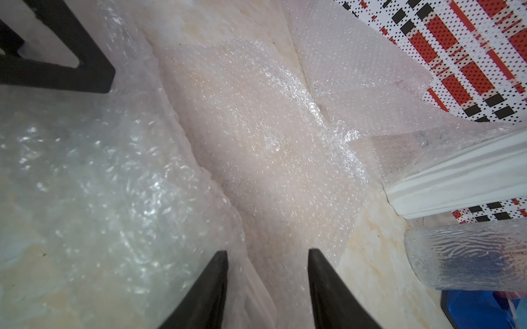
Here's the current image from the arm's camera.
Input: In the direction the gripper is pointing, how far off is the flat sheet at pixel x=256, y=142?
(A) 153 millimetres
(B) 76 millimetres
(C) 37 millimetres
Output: (A)
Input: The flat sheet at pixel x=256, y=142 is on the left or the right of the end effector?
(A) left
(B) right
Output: (A)
